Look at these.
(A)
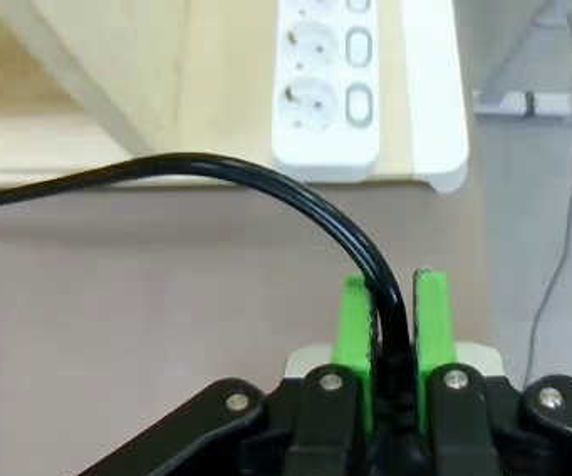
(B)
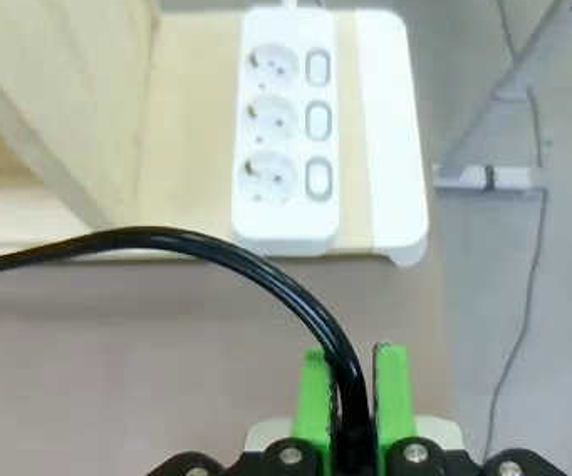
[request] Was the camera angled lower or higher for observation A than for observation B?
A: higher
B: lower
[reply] B
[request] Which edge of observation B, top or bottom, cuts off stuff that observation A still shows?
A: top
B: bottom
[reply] B
